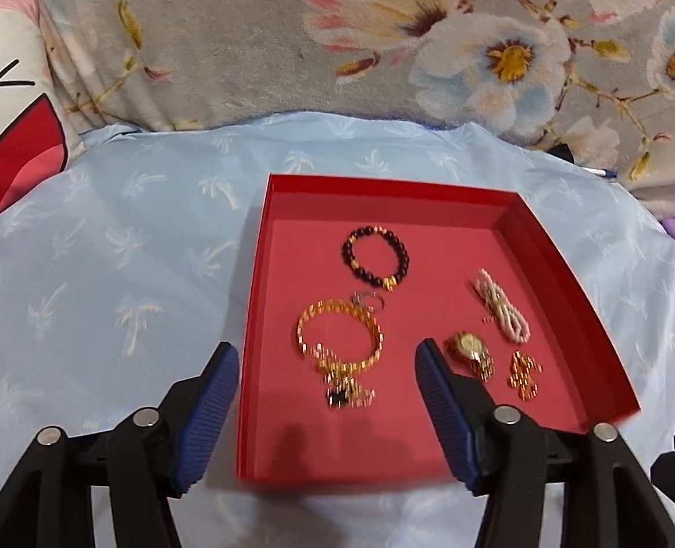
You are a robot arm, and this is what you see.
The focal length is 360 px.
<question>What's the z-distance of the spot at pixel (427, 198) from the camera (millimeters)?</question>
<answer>318mm</answer>
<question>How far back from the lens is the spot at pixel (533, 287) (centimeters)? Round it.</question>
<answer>29cm</answer>
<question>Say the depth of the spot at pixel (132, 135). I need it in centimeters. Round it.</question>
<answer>42cm</answer>
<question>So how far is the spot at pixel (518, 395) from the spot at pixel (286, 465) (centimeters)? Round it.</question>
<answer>16cm</answer>
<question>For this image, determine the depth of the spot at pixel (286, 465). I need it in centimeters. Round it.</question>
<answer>18cm</answer>
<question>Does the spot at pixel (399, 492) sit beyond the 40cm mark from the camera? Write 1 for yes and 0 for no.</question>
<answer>0</answer>
